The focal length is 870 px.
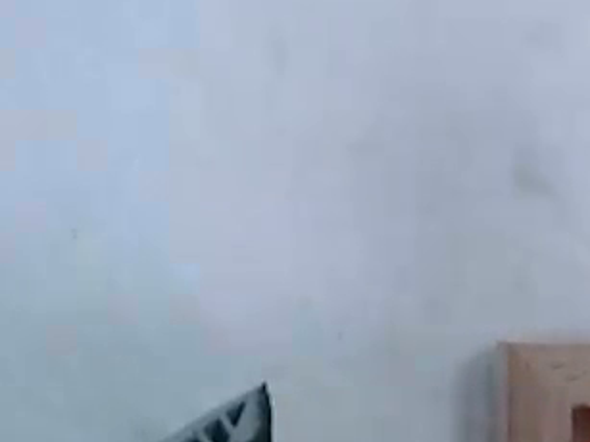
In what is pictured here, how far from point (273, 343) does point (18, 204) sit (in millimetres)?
46

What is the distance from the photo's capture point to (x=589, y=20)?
147mm

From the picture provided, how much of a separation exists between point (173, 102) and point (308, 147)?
2.3cm

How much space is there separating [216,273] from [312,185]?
2.1 centimetres

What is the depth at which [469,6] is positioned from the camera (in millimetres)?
146

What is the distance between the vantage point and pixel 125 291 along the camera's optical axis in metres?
0.138

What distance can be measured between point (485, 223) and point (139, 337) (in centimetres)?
5.9

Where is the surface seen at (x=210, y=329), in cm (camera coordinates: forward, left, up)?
(13.8, 1.3, -1.7)

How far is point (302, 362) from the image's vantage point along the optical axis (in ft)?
0.453

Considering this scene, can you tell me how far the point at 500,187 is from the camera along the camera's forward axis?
0.143m

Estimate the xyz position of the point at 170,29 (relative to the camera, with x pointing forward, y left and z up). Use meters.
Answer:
(0.143, 0.020, 0.031)

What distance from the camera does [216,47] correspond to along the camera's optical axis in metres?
0.144

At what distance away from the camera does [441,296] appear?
141 mm

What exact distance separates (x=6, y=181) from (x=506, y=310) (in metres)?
0.083

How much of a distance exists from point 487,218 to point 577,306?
2.1 centimetres

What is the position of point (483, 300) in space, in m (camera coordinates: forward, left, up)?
(0.141, -0.031, -0.013)

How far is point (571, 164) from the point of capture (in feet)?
0.473

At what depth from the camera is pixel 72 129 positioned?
0.141 m
